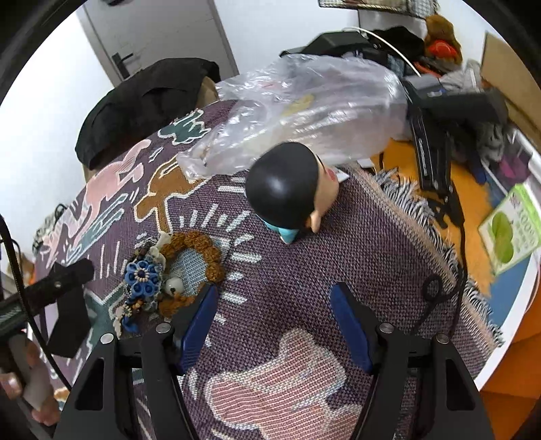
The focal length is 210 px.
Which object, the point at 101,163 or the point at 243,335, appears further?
the point at 101,163

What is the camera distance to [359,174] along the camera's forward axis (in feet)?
0.680

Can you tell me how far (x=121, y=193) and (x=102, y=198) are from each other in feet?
0.251

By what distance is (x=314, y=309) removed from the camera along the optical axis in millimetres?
157

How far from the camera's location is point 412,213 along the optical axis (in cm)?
16.5

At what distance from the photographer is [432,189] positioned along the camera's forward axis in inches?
5.73

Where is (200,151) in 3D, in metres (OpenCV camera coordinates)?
(-0.100, -0.111, 0.255)

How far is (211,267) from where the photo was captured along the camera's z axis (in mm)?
183

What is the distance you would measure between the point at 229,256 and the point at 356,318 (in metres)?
0.144

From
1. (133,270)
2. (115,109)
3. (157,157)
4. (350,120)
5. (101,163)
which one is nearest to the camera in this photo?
(350,120)

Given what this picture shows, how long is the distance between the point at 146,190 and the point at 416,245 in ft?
1.207

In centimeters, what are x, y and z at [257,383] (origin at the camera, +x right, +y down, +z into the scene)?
(-1.3, 11.9, 13.3)

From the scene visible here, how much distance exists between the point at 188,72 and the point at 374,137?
55.2cm

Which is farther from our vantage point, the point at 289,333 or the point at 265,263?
the point at 265,263

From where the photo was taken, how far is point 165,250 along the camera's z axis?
20.0 cm

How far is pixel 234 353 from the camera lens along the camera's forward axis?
0.489 feet

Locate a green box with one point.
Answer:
[511, 234]

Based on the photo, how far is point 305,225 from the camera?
143 millimetres
